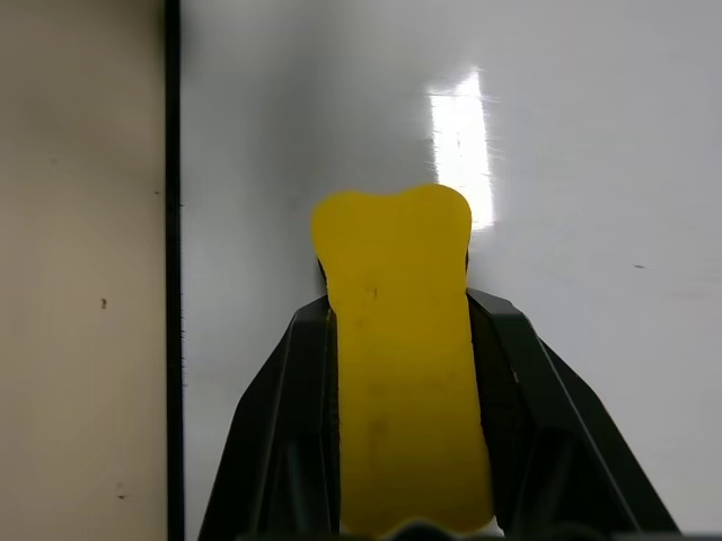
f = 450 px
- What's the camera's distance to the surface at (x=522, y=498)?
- about 6.5 cm
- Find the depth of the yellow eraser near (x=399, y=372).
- about 8.1 cm
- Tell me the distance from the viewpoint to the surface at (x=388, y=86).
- about 12.4 cm
